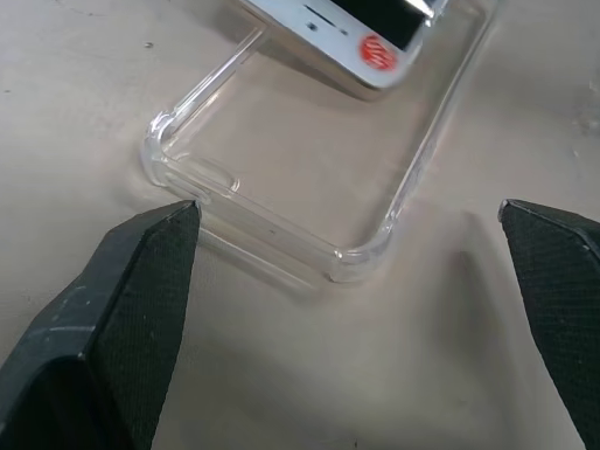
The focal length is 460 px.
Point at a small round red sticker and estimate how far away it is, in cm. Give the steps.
Pixel: (378, 55)
Opposite edges: (363, 40), (392, 69)
Span in the image = √((392 − 363)² + (69 − 40)²) = 41 px
Real span ≈ 1.1 cm
Depth = focal length × real span / span in the image = 460 × 1.1 / 41 = 12.3 cm
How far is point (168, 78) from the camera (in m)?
0.125
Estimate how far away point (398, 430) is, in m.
0.090
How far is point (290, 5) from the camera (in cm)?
12.4
